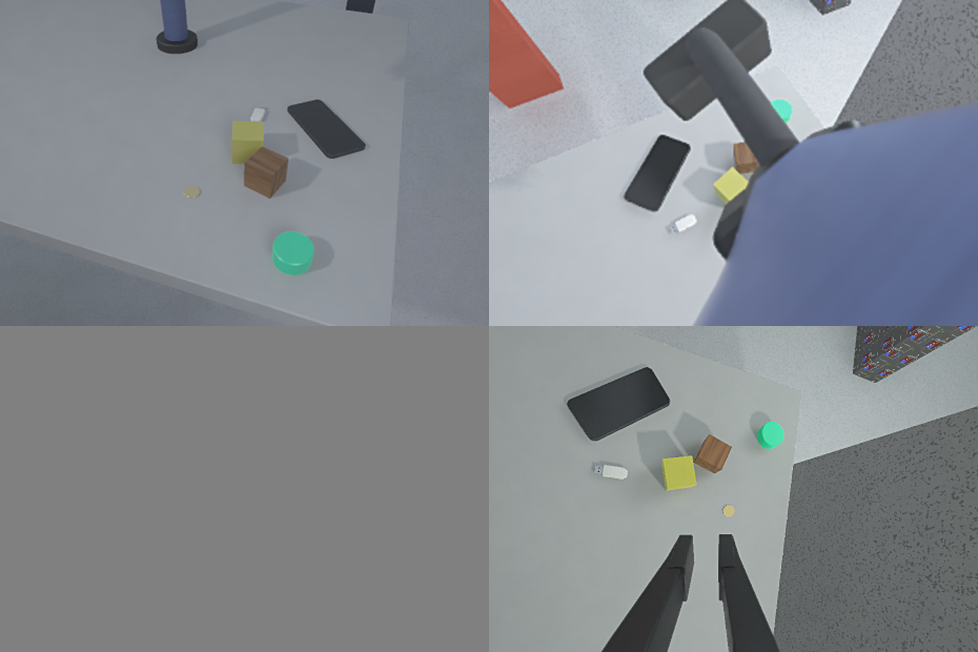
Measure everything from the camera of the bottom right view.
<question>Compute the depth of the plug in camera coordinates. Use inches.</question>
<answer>about 14.0 inches</answer>
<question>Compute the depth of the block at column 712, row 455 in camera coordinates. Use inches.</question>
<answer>about 14.5 inches</answer>
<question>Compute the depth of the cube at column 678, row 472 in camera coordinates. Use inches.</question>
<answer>about 13.7 inches</answer>
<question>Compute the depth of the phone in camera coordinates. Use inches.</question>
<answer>about 14.3 inches</answer>
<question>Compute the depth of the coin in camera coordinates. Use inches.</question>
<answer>about 16.4 inches</answer>
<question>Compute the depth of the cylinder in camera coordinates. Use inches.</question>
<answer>about 16.6 inches</answer>
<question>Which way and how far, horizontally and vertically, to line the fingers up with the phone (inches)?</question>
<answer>6.1 inches left / 4.3 inches up</answer>
